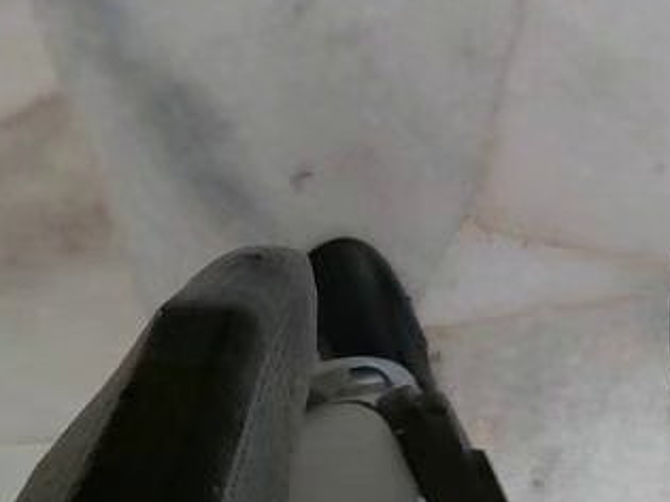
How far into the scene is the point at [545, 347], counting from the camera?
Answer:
~0.616 metres.
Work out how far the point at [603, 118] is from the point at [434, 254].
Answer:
~0.156 metres.
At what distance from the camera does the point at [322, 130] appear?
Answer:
~0.621 metres.
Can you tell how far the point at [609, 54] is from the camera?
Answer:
~0.595 metres.
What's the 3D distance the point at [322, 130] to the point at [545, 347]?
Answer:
~0.226 metres.
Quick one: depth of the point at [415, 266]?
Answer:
~0.621 metres.
